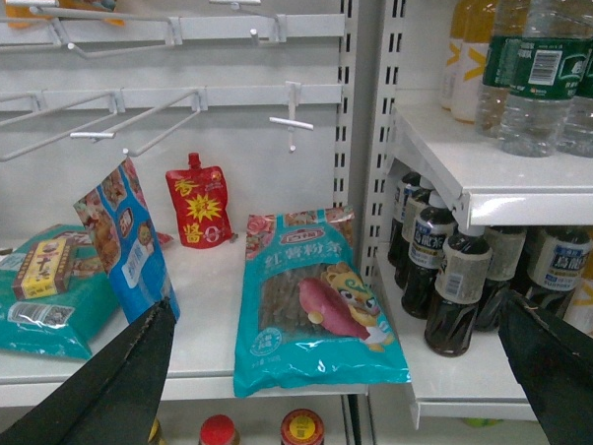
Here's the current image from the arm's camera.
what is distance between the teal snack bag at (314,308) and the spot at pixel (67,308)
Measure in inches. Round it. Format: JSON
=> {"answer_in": 12}
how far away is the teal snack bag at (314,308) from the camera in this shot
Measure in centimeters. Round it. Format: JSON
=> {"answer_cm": 51}
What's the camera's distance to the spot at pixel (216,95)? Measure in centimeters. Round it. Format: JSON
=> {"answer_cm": 62}
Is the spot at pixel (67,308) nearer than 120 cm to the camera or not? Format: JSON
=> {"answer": true}
